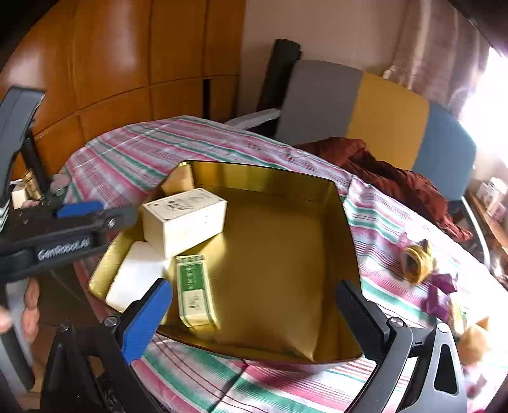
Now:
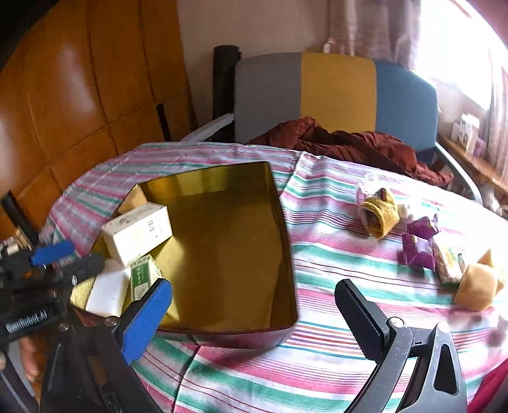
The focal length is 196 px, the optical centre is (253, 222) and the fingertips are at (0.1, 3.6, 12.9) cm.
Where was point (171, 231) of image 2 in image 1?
[221, 228]
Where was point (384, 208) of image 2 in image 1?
[424, 259]
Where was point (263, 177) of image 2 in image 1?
[324, 196]
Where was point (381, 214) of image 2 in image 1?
[421, 264]
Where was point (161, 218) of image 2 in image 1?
[217, 213]
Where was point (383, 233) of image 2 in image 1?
[417, 280]
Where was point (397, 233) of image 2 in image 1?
[424, 281]
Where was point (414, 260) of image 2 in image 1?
[434, 311]
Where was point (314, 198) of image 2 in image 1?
[364, 229]
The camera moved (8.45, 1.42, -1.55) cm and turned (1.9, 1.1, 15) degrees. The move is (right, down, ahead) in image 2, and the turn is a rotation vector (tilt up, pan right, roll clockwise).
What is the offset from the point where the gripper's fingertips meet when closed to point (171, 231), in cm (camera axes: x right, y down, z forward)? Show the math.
Same point in image 1: (221, 228)
Lens distortion: too large to triangulate
Depth by eye ~ 29.3 cm
Right of the camera ~ -13.1 cm
Down from the camera ~ 1.5 cm
Offset = (right, down, depth) - fingertips = (-13.1, 1.5, 29.3) - (0.1, 3.6, 12.9) = (-13.2, -2.1, 16.4) cm
Would the fingertips close on that exact spot? no
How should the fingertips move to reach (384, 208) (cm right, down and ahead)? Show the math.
Same point in image 1: (424, 259)
Lens distortion: too large to triangulate
Depth by eye ~ 23.4 cm
Right of the camera ~ 18.9 cm
Down from the camera ~ -2.0 cm
Offset = (right, down, depth) - fingertips = (18.9, -2.0, 23.4) - (0.1, 3.6, 12.9) = (18.8, -5.6, 10.5) cm
Would the fingertips close on that exact spot? no
